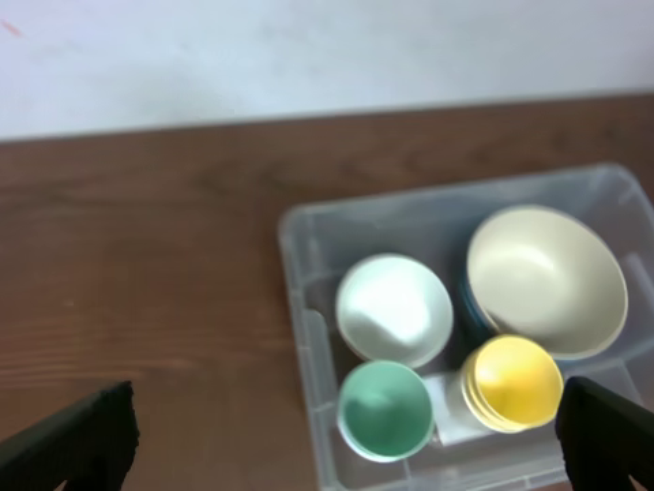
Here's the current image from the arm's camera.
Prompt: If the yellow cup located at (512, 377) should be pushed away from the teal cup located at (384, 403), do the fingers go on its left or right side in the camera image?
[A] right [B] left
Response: B

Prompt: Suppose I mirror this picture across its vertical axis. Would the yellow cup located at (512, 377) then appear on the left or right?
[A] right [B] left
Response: B

